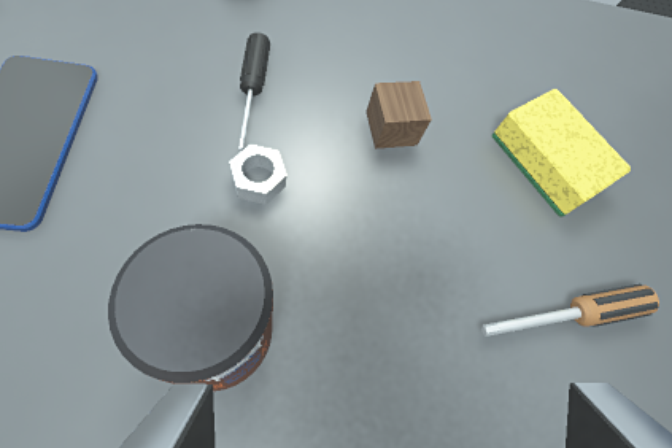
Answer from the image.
Q1. In the gripper's camera frame: up or down to point at the nut at pixel 262,161?
A1. up

Q2. In the gripper's camera frame: up or down to point at the sponge at pixel 558,151?
A2. up

Q3. In the gripper's camera frame: up or down to point at the screwdriver at pixel 253,73?
A3. up

Q4. In the gripper's camera frame: up or down to point at the block at pixel 397,115?
A4. up

Q5. In the gripper's camera frame: up or down to point at the phone at pixel 15,146?
A5. up

Q6. How far does the sponge at pixel 558,151 sit to either side of the jaws (inches)? Round it.
A6. right 7

Q7. depth of the nut at pixel 262,161
[inches] Round it. Just the number.
A7. 14

